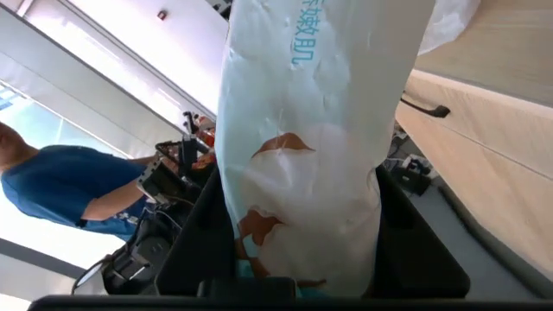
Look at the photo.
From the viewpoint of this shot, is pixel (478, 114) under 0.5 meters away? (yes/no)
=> Yes
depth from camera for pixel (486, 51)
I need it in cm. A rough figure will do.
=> 31
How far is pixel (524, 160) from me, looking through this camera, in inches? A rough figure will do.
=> 14
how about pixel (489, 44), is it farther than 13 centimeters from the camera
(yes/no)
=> Yes
